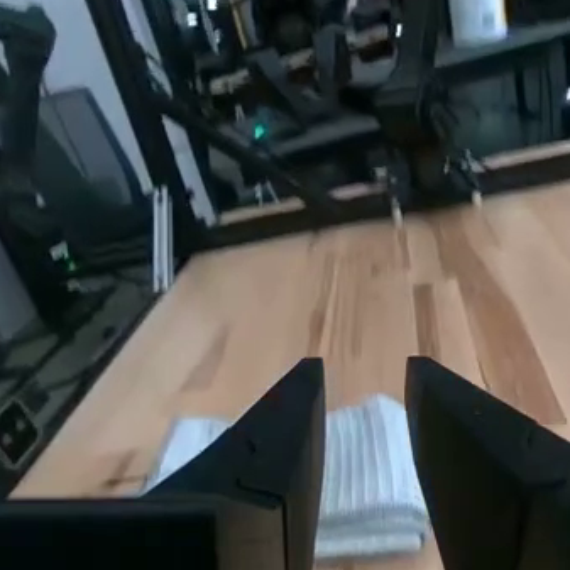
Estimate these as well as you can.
claw alignment to the towel near 374,518 ... 1.8 centimeters to the right, then 16.5 centimeters down
the towel near 374,518 forward separation from fingertips along the approach axis ... 13.6 centimeters
